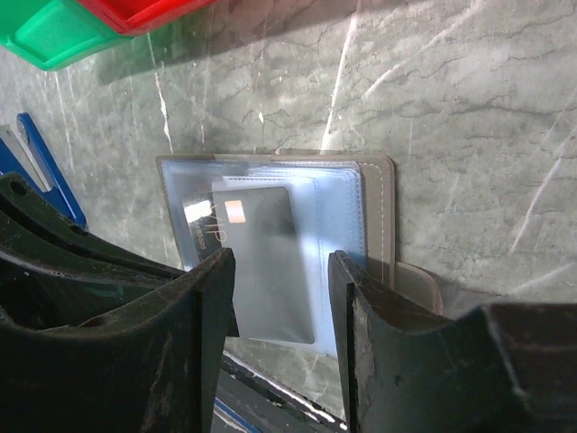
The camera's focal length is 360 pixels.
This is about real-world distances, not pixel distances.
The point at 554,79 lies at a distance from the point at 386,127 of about 0.049 meters.
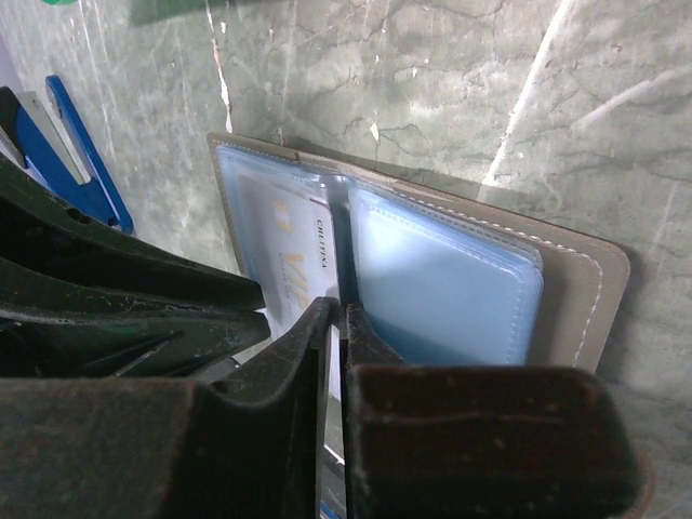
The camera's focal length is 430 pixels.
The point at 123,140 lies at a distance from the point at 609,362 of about 0.311 meters.
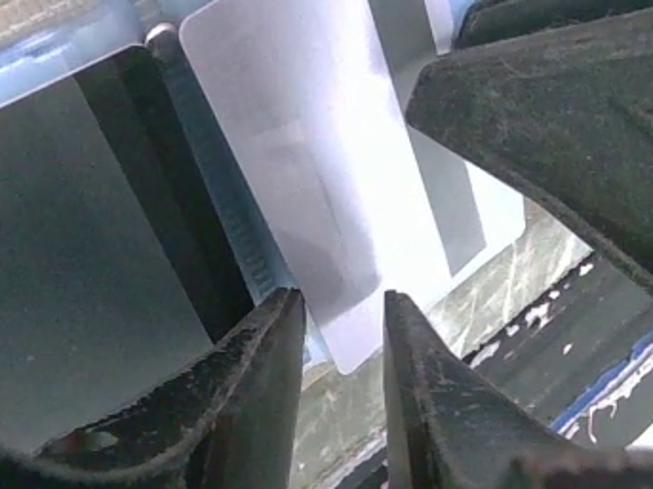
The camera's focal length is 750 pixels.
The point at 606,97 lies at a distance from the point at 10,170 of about 0.088 meters.
